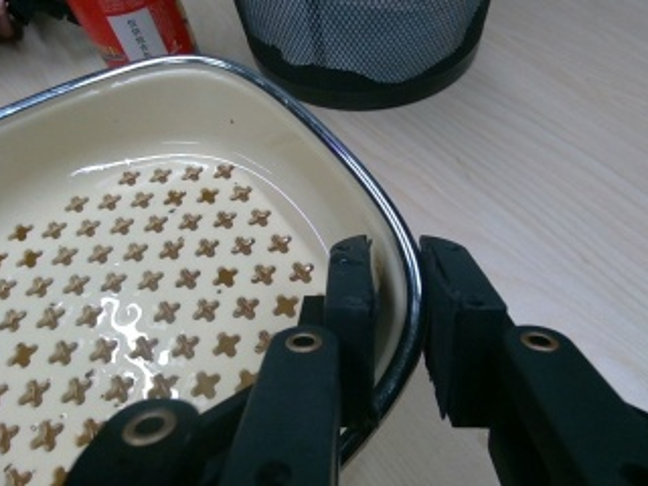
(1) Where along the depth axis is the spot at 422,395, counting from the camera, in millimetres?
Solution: Close to 204 mm.
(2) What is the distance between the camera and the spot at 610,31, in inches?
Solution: Roughly 13.5 in from the viewpoint.
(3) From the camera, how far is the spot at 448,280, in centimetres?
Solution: 8.0 cm.
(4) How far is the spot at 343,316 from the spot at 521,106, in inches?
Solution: Approximately 11.4 in.
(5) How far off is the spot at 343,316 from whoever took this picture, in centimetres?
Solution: 7.4 cm, roughly.
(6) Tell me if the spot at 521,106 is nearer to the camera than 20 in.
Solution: yes
